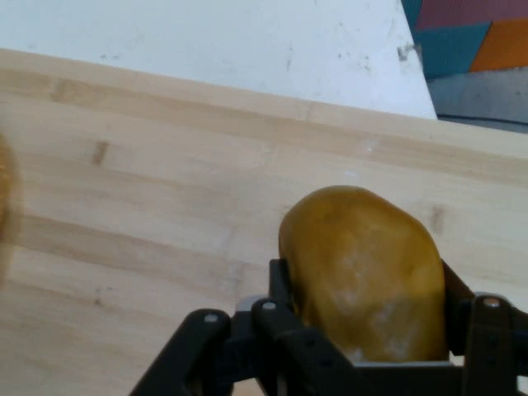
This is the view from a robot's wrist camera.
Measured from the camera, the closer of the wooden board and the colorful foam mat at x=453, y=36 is the wooden board.
